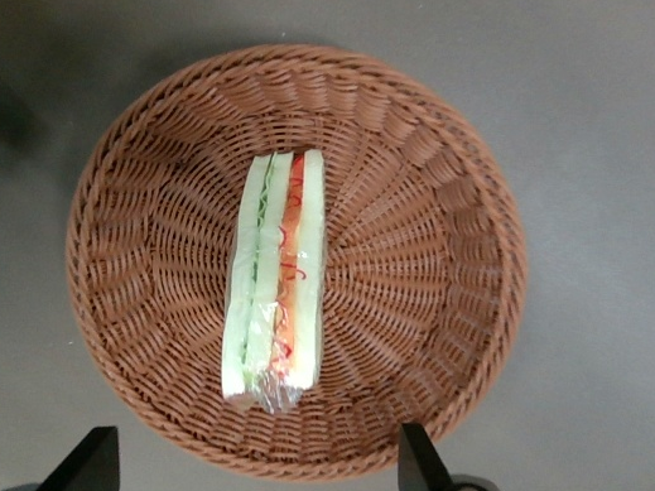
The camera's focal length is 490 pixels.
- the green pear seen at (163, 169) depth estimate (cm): no green pear visible
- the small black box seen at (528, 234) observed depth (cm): small black box not found
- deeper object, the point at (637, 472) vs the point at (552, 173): point at (637, 472)
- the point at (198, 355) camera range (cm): 37.5
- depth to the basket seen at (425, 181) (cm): 32.9
